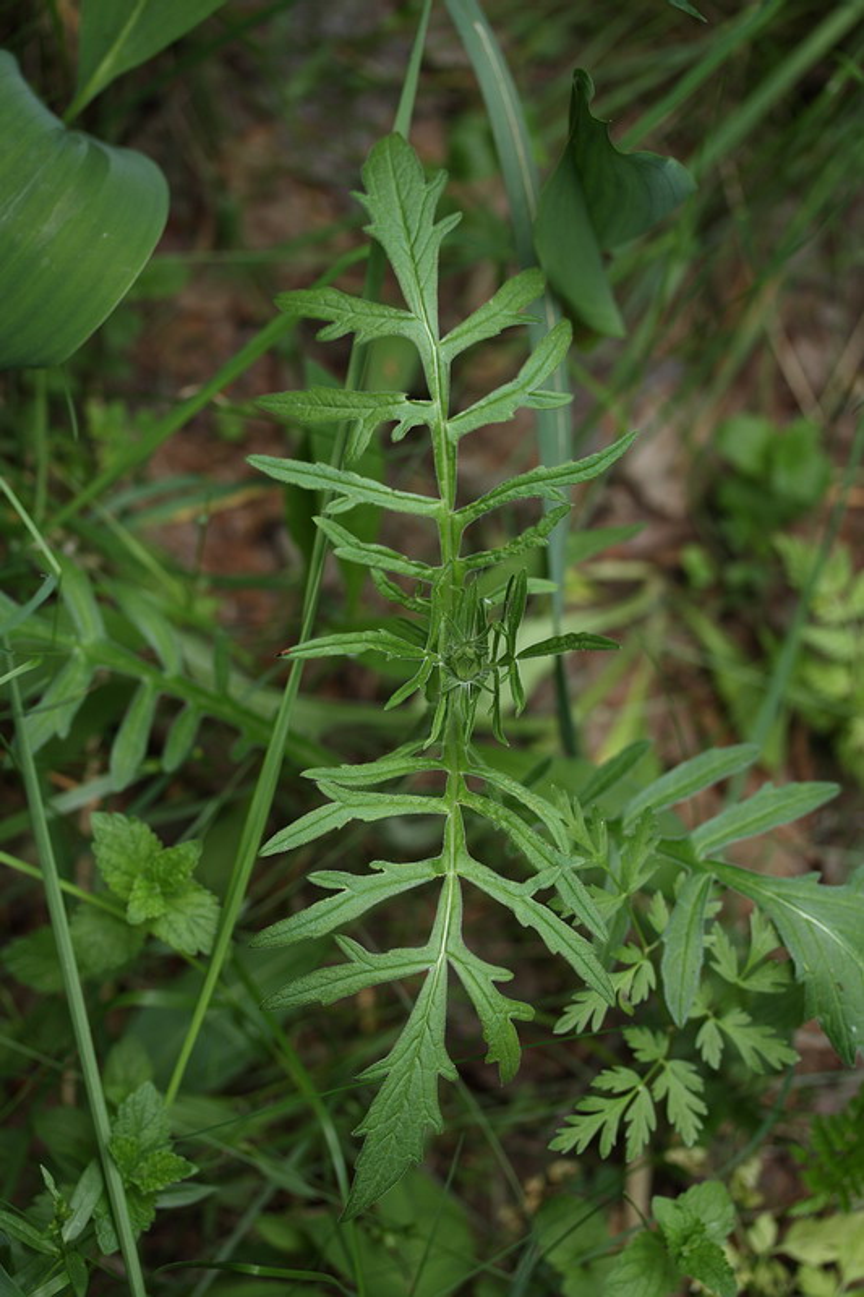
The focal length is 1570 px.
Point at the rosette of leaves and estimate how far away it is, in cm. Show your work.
Pixel: (444, 670)
Edges: (396, 135), (420, 1156)
Apparent size = sqrt((420 - 396)**2 + (1156 - 135)**2) = 1021 px
Real size ~ 25.1 cm
Distance from the camera = focal length * real size / apparent size = 1570 * 25.1 / 1021 = 38.6 cm
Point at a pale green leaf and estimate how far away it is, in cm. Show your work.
Pixel: (402, 1098)
Edges: (347, 1218), (444, 965)
Apparent size = sqrt((444 - 347)**2 + (1218 - 965)**2) = 271 px
Real size ~ 6.3 cm
Distance from the camera = focal length * real size / apparent size = 1570 * 6.3 / 271 = 36.5 cm
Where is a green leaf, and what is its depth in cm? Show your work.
Pixel: (600, 211)
Edges: (581, 318), (590, 78)
Apparent size = sqrt((590 - 581)**2 + (318 - 78)**2) = 240 px
Real size ~ 6.7 cm
Distance from the camera = focal length * real size / apparent size = 1570 * 6.7 / 240 = 43.8 cm
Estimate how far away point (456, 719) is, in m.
0.404
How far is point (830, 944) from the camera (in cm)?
40.2
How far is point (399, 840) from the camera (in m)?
0.556
